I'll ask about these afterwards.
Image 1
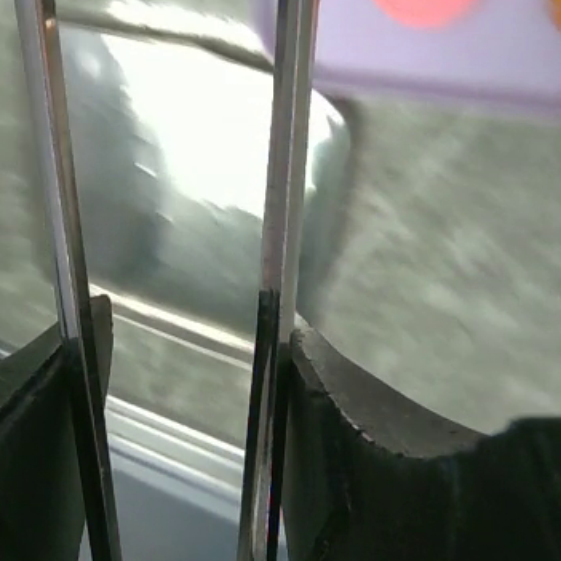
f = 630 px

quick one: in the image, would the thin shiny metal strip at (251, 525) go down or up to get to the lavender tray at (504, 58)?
Up
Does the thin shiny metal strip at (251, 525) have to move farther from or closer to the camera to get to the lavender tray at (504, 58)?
Farther
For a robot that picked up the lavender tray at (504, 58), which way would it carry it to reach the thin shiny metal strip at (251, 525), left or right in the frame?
Left
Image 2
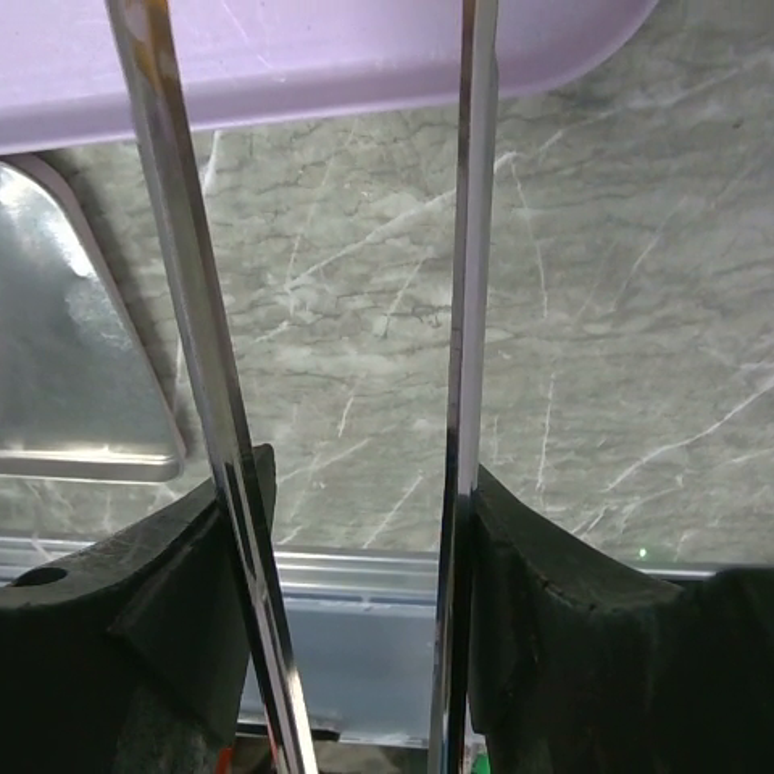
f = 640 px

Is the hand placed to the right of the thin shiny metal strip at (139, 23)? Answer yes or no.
Yes
